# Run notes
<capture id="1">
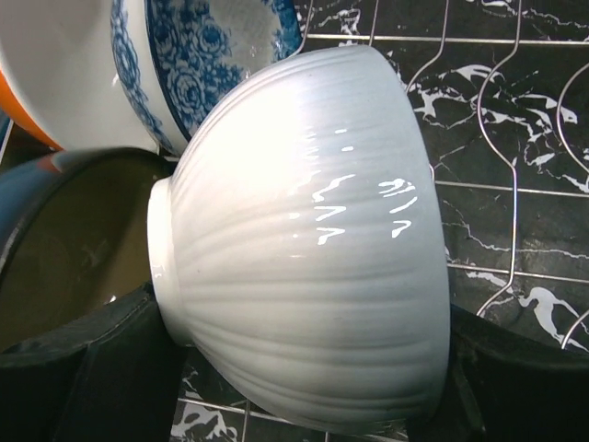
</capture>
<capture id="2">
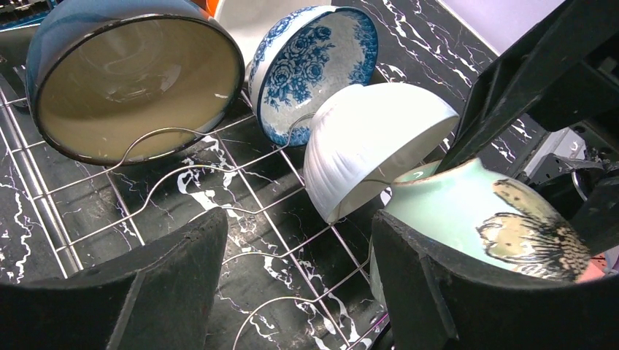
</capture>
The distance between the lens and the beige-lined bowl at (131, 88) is 21.4cm.
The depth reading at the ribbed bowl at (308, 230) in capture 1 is 7.5cm.
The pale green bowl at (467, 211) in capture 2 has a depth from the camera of 15.7cm.
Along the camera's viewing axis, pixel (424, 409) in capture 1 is 8.6cm out.
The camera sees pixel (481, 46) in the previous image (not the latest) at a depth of 26.4cm.
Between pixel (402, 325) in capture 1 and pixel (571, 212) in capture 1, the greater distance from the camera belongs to pixel (571, 212) in capture 1.
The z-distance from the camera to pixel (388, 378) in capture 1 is 7.9cm.
